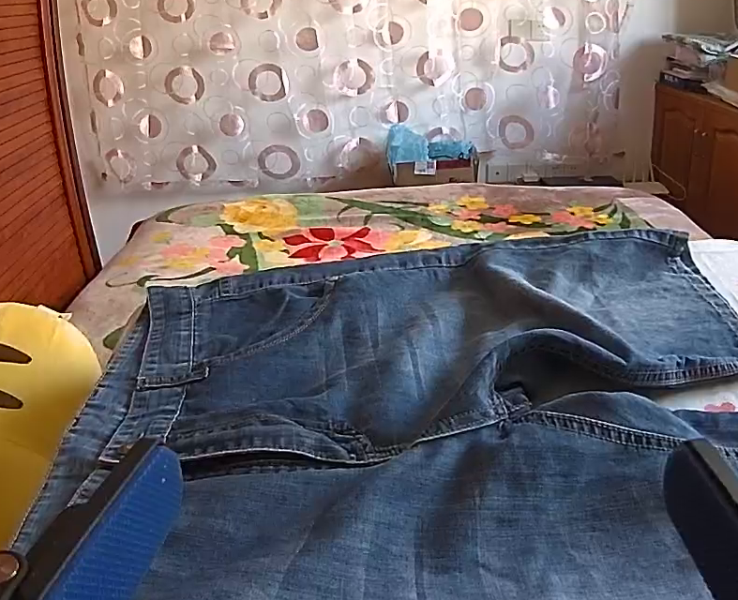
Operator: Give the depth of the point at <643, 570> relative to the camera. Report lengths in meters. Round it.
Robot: 0.24 m
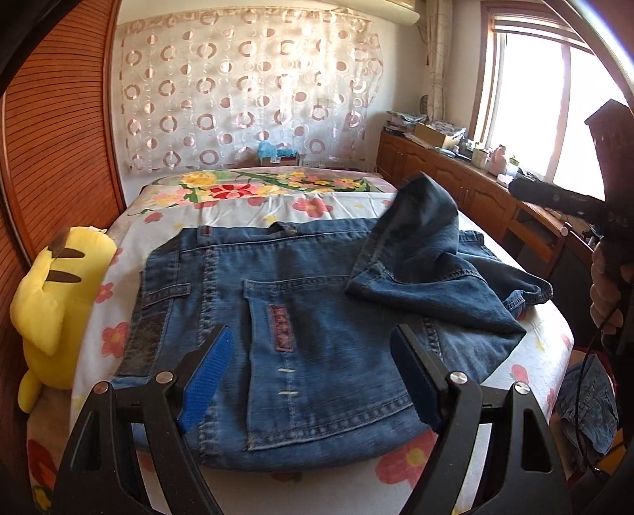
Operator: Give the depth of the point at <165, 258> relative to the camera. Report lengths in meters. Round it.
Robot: 0.23 m
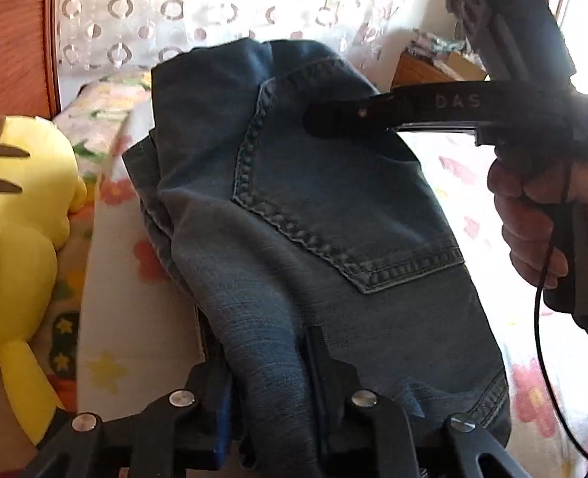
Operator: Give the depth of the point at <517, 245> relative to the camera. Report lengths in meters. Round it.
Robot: 0.15 m
